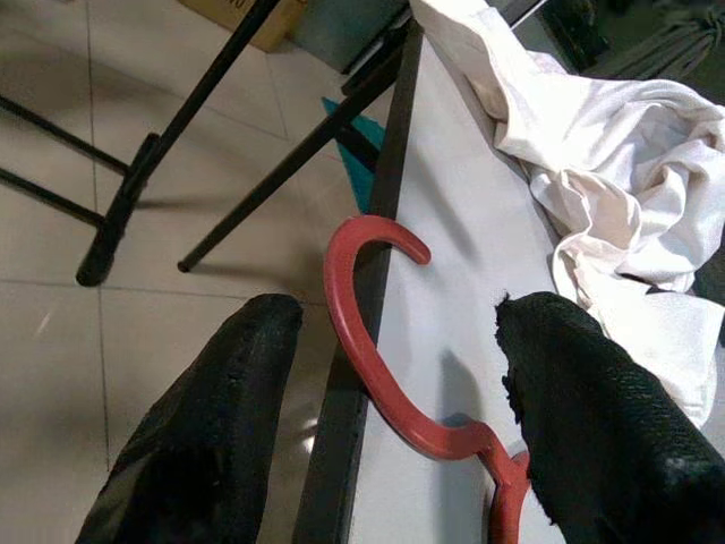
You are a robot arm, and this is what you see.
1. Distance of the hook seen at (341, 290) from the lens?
approximately 11.4 cm
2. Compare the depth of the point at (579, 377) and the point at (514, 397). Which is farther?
the point at (514, 397)
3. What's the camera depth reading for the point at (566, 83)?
approximately 37.1 cm
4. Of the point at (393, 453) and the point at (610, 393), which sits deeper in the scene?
the point at (393, 453)
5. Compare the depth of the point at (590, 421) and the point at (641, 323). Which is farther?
the point at (641, 323)
